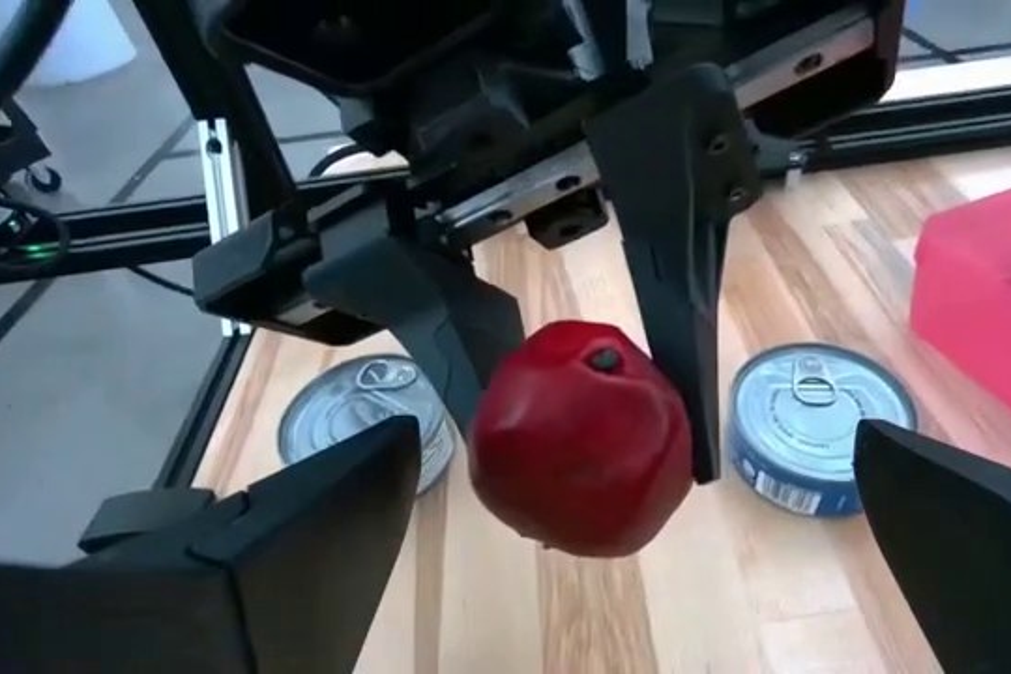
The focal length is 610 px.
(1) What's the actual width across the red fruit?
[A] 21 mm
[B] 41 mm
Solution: [B]
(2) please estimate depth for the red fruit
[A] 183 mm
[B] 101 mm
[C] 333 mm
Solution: [B]
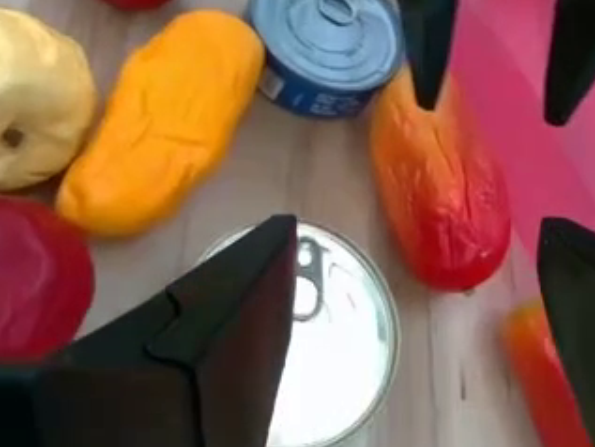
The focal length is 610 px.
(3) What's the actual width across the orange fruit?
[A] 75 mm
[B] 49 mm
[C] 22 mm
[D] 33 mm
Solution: [B]
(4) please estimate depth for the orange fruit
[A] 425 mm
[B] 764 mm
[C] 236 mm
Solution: [C]
